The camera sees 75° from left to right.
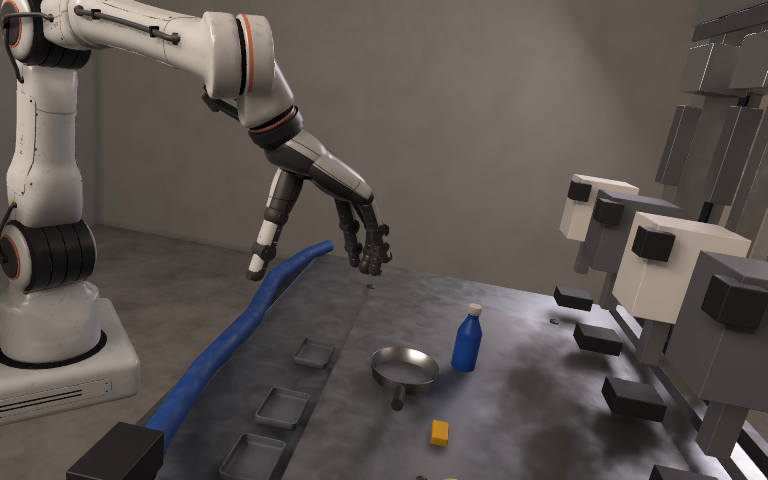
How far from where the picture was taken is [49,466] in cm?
178.8

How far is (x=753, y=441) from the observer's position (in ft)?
3.386

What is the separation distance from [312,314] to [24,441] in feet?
4.566

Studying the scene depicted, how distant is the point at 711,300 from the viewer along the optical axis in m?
0.652

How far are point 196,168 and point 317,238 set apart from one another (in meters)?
1.129

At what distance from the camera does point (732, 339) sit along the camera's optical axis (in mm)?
658

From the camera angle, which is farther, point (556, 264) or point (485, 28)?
point (556, 264)

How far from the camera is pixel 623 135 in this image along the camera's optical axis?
140.97 inches

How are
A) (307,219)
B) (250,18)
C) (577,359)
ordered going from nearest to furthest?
(250,18) → (577,359) → (307,219)

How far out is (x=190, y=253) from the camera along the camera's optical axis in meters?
3.984

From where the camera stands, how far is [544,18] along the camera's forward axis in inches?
136.11

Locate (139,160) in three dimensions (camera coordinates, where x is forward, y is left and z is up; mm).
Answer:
(4135, 2001, 651)

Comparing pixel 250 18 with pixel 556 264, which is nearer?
pixel 250 18

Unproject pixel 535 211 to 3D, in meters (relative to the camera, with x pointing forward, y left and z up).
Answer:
(3.803, -1.140, 0.214)

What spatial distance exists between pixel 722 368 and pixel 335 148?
3.434m

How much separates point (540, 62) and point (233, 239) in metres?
2.735

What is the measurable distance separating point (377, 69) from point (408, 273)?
238.0 centimetres

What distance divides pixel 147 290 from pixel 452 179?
225.8 cm

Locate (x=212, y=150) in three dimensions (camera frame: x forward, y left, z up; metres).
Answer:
(4.027, 1.367, 0.713)

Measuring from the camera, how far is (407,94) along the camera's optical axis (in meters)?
3.711

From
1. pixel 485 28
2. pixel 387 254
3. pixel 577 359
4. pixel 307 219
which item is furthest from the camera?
pixel 307 219

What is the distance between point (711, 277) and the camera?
0.662 metres
